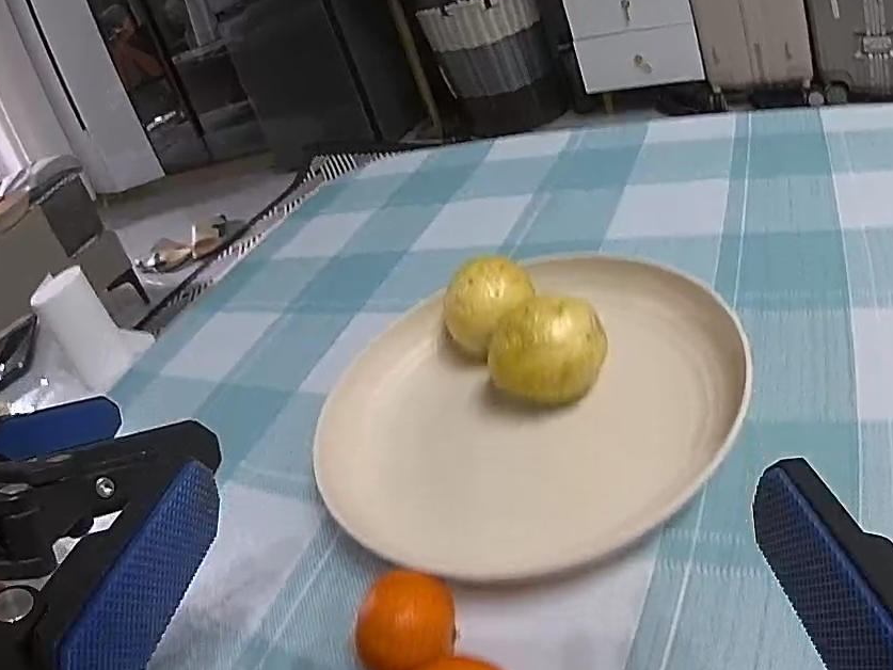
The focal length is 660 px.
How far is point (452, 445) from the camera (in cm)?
29.3
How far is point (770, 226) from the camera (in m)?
0.365
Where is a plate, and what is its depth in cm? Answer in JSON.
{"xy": [464, 482], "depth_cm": 27.1}
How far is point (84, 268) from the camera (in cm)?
150.7
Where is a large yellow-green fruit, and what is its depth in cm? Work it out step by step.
Pixel: (547, 353)
Endpoints: (495, 331), (602, 363)
Apparent span = √((602 - 495)² + (363 - 331)²) = 112 px
Actual span ≈ 4.8 cm
Distance from the camera = focal length · actual span / apparent span = 660 · 4.8 / 112 = 28.3 cm
